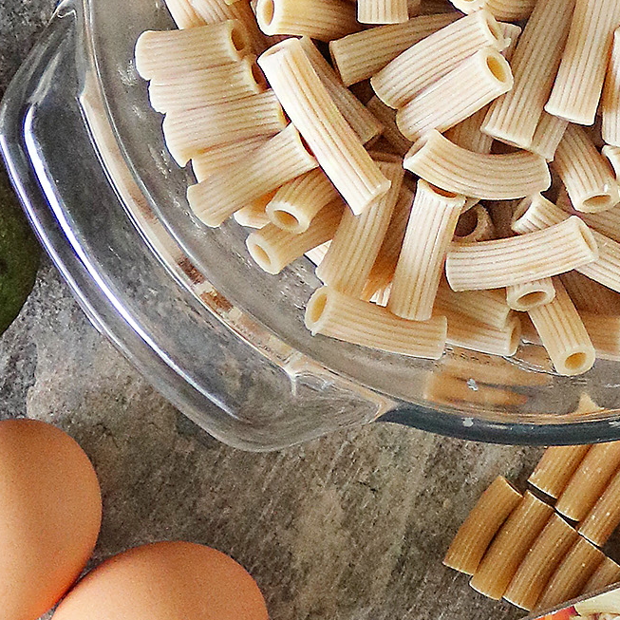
wondering how long the bowl handle at pixel 152,269 is
Use a full sentence.

The real-world length of the bowl handle at pixel 152,269 comes to approximately 11.2 cm.

Report the point-to-point distance between the bowl handle at pixel 152,269 and the single rigatoni tube at pixel 535,62. Use a full sentence.

The actual distance between the bowl handle at pixel 152,269 and the single rigatoni tube at pixel 535,62 is close to 10.9 cm.

